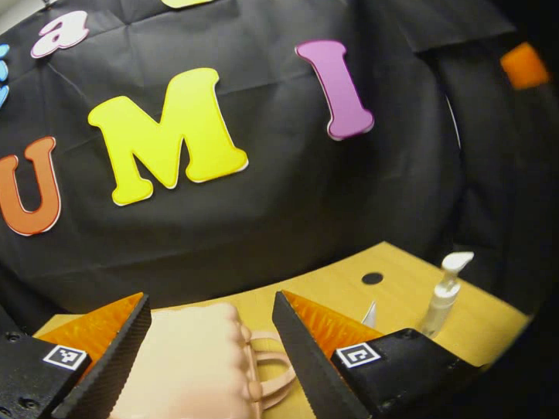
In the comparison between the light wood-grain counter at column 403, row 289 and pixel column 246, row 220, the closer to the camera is the light wood-grain counter at column 403, row 289.
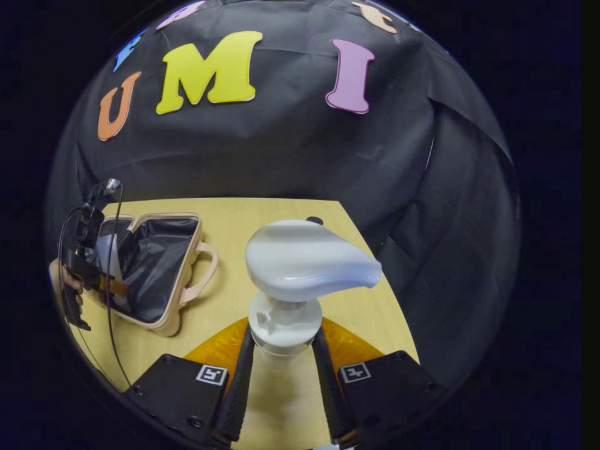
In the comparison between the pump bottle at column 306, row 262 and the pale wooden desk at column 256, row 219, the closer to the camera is the pump bottle.
